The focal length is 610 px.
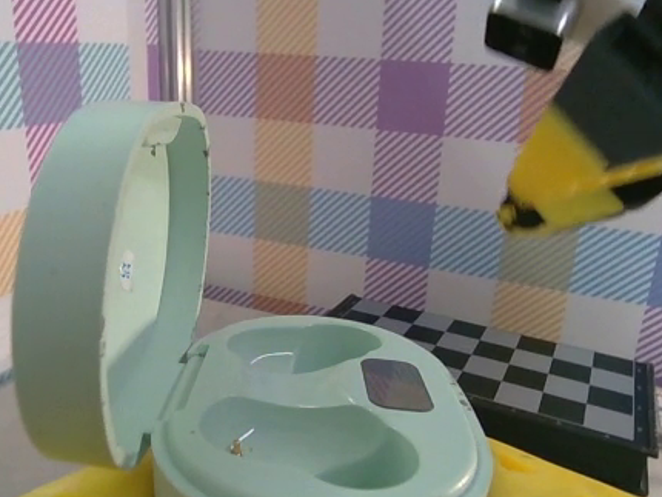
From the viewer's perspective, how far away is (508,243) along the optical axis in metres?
0.762

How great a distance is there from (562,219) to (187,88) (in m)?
0.659

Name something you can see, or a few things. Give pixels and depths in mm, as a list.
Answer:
- case (314, 439): 80 mm

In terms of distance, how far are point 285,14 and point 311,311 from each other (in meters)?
0.414

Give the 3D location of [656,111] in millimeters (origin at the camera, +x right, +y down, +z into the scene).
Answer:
(126, -53, 235)

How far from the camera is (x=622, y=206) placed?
31.1cm

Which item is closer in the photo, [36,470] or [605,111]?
[605,111]

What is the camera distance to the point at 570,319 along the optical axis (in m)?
0.757

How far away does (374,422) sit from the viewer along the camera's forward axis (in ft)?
0.261

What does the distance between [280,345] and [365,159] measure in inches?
28.13

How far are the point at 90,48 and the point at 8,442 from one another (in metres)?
0.449

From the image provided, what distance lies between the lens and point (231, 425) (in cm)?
8.1

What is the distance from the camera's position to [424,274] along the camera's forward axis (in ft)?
2.669

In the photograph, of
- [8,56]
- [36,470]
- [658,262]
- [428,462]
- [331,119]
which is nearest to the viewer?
[428,462]

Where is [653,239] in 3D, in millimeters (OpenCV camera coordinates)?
(372, -11, 700)

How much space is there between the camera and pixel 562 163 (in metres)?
0.246

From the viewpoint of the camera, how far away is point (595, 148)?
237 millimetres

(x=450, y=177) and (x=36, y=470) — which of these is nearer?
(x=36, y=470)
